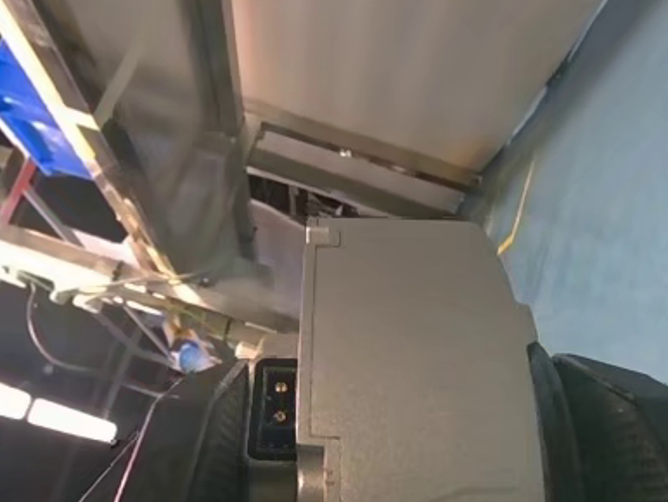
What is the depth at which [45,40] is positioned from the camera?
18.56 inches

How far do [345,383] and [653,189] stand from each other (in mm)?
397

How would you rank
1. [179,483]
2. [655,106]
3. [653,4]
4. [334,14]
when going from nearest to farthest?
[179,483], [655,106], [653,4], [334,14]

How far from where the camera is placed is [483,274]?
9.4 cm

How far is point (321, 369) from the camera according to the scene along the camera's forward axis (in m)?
0.081

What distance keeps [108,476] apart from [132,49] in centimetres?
60.4

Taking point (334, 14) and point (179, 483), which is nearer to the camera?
point (179, 483)

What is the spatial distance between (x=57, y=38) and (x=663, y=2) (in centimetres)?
45.2

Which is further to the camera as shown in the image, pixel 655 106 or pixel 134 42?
pixel 134 42

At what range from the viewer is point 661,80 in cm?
47.6

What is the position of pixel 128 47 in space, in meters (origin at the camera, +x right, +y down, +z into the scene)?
(-0.181, -0.179, 0.608)

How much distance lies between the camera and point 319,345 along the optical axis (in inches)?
3.31

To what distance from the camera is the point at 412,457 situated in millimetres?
73

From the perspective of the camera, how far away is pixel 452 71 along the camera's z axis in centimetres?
92.3

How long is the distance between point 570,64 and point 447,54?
0.554 ft

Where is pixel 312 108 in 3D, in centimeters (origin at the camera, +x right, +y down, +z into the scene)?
(-3.4, -23.2, 112.6)

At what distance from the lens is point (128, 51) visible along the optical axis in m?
0.610

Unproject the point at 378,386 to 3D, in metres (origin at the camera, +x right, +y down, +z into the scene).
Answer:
(0.005, 0.016, 0.079)

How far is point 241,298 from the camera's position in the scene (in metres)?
1.144

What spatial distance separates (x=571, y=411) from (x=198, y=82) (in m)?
0.856

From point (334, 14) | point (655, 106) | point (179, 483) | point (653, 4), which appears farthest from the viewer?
point (334, 14)

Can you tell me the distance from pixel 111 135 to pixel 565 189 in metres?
0.413

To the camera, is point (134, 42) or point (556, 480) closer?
point (556, 480)
